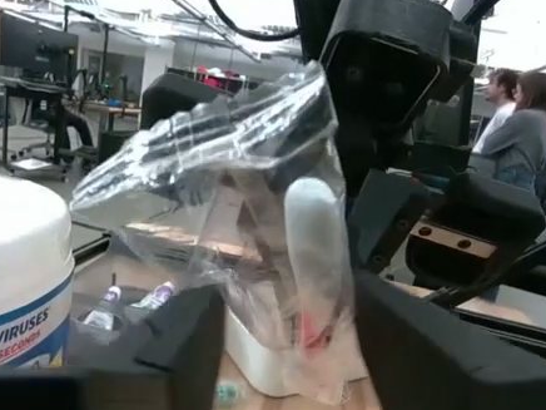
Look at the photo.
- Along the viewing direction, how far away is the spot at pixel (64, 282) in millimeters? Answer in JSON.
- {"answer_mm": 160}
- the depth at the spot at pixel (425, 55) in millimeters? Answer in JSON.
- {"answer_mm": 180}
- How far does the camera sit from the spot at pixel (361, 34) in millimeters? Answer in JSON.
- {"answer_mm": 180}
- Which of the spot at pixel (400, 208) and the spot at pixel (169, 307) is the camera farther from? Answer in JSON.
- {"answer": "spot at pixel (400, 208)"}
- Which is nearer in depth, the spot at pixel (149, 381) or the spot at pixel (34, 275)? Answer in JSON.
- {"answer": "spot at pixel (149, 381)"}
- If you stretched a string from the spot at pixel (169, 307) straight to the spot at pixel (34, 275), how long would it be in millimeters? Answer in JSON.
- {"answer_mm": 91}
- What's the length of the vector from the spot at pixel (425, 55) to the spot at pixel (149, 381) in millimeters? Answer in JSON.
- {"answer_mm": 176}
